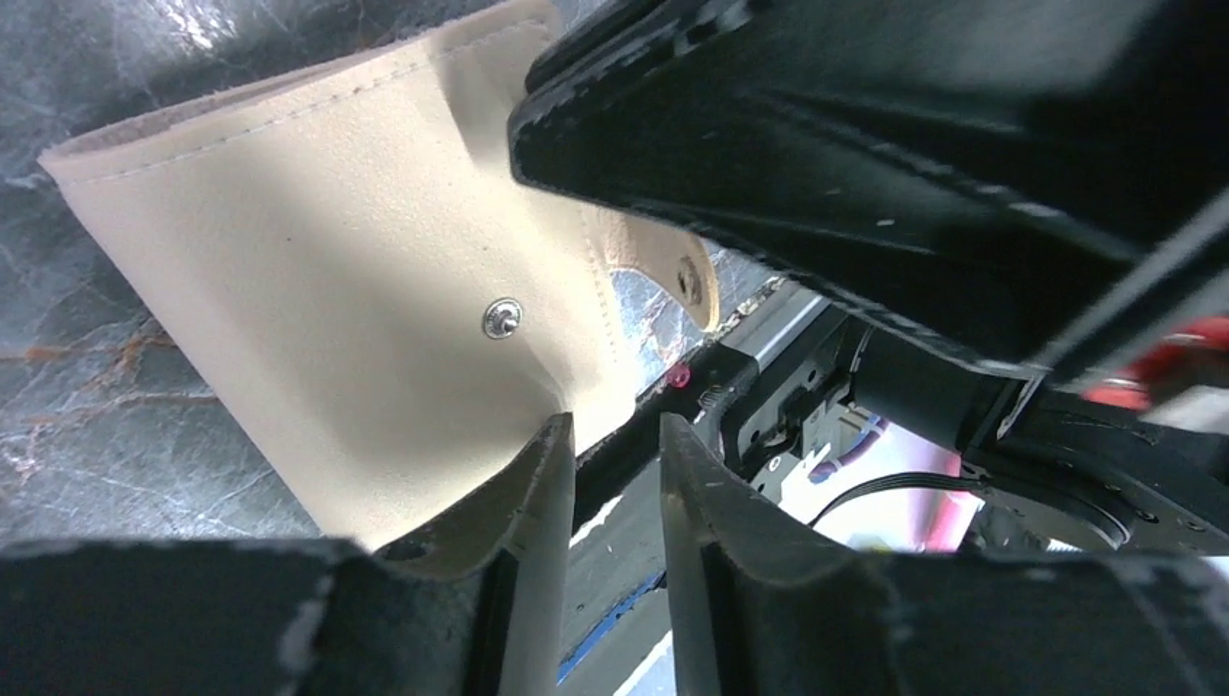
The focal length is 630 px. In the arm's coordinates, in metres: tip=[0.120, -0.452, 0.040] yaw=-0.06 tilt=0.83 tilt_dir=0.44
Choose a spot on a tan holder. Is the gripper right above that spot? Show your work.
Tan holder: at (313, 221)
Spot straight below the gripper: (595, 414)
Offset right in the image ≈ -0.054 m
Offset up in the image ≈ 0.061 m
Image right, in the arm's axes = (cos(yaw), sin(yaw)) = (cos(-0.06), sin(-0.06)) = (0.998, -0.060)
Image up, in the arm's axes = (-sin(yaw), cos(yaw)) = (0.060, 0.998)
Move = offset right × image right + offset up × image up = -0.054 × (0.998, -0.060) + 0.061 × (0.060, 0.998) = (-0.050, 0.064) m
Goal = tip + move = (0.120, -0.452) + (-0.050, 0.064) = (0.070, -0.388) m
Distance to move = √((-0.050)² + 0.064²) = 0.081 m
Lined up (within 0.02 m)? 0.081 ≥ 0.02, so no
